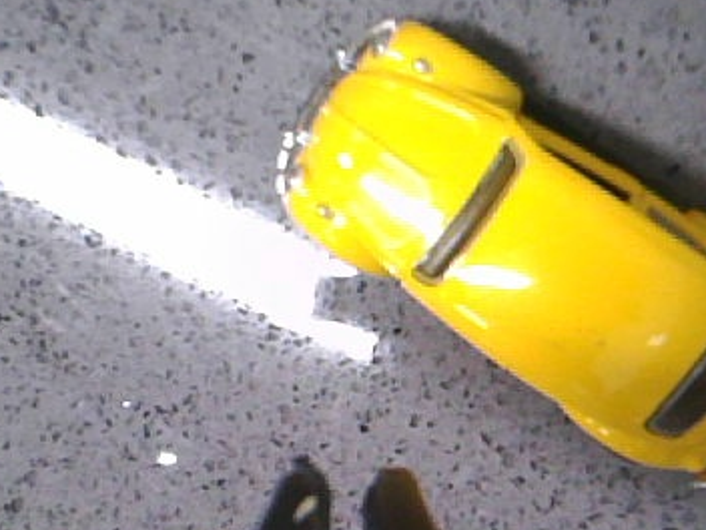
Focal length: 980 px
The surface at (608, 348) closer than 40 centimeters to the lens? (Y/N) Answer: Y
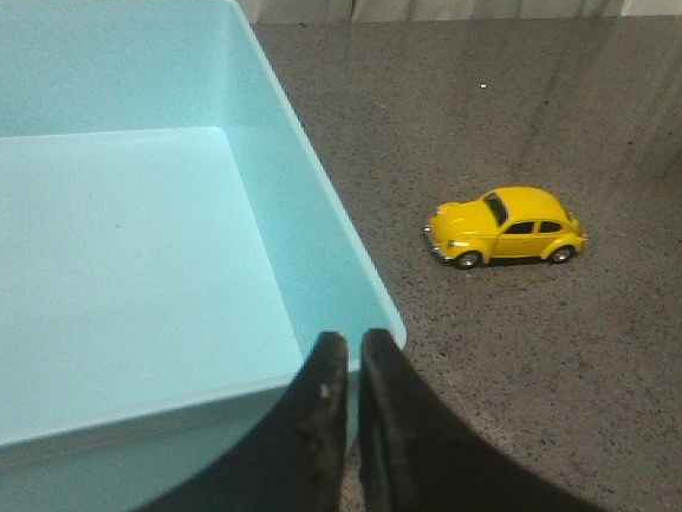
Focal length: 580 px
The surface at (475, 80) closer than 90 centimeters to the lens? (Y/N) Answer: Y
